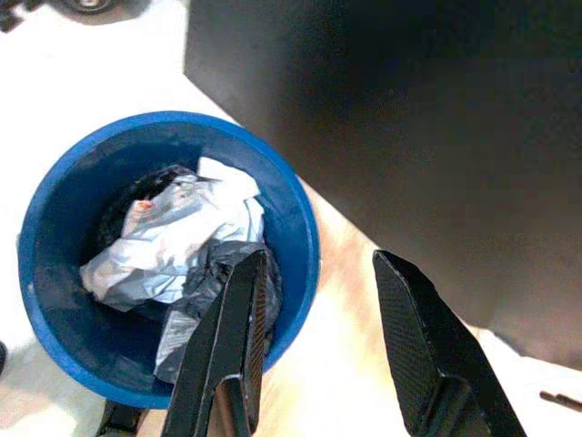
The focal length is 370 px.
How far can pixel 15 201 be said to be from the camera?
0.575m

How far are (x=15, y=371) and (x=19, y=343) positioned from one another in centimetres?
4.0

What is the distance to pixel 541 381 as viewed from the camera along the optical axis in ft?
2.893

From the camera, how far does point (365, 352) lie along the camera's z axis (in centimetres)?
73.4

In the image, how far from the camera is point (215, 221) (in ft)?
1.636

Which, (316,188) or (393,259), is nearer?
(393,259)

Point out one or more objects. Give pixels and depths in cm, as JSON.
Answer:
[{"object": "crumpled white bag", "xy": [174, 240], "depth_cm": 47.1}]

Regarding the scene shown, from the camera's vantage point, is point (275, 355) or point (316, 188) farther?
point (316, 188)

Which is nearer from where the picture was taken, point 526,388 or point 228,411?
point 228,411

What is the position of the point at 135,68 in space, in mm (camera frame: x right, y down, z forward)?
(-283, -263, 662)

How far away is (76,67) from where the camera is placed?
630 mm

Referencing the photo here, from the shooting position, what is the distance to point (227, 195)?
20.09 inches

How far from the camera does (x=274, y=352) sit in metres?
0.399

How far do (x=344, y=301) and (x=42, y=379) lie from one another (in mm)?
518

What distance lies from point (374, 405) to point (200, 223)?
52.5 centimetres

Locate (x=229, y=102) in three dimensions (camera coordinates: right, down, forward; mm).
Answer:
(-111, -197, 649)

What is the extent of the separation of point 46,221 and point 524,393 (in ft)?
3.374

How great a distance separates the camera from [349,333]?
72.6 centimetres
